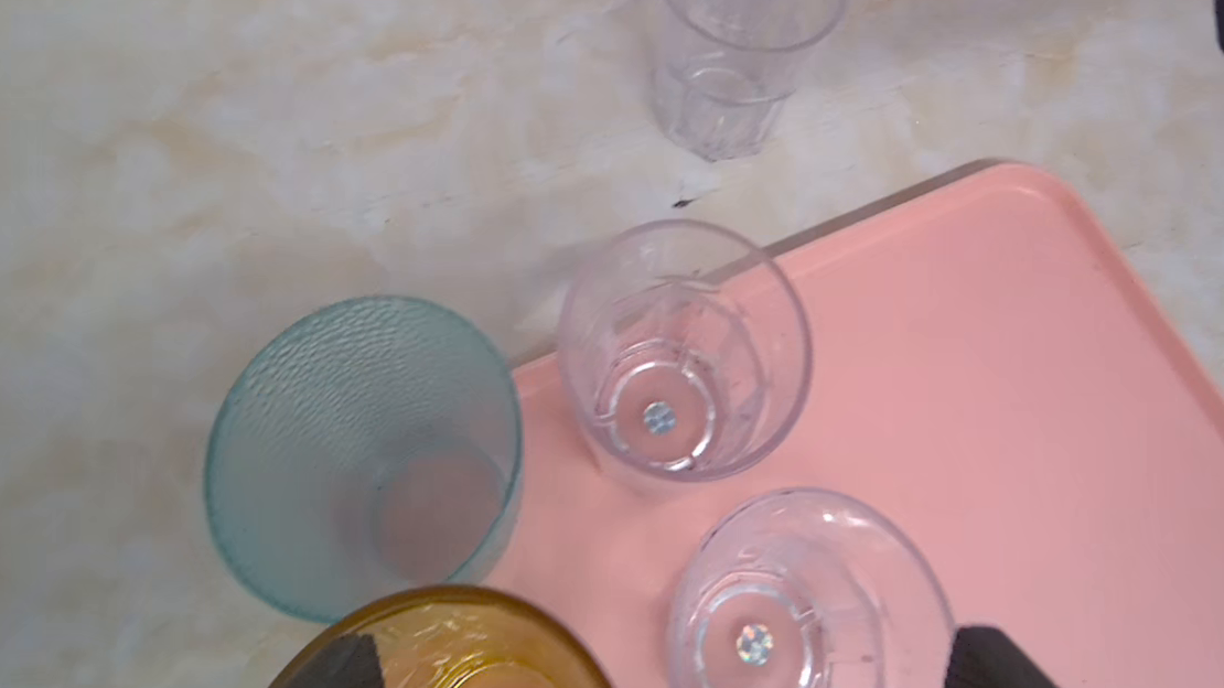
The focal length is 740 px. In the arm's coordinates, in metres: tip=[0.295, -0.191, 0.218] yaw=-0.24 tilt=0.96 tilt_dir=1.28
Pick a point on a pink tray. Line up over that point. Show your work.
Pink tray: pixel (1017, 409)
Spot straight below the gripper: (625, 682)
Offset right in the image: about 0.184 m
Offset up in the image: about 0.102 m
Image right, in the arm's axes = (cos(yaw), sin(yaw)) = (cos(-0.24), sin(-0.24)) = (0.971, -0.238)
Image up, in the arm's axes = (-sin(yaw), cos(yaw)) = (0.238, 0.971)
Move = offset right * image right + offset up * image up = 0.184 * (0.971, -0.238) + 0.102 * (0.238, 0.971) = (0.203, 0.055) m
Goal = tip + move = (0.295, -0.191) + (0.203, 0.055) = (0.498, -0.136) m
Distance to move = sqrt(0.203^2 + 0.055^2) = 0.210 m
Lined up before the move (within 0.02 m)? 0.210 >= 0.02, so no
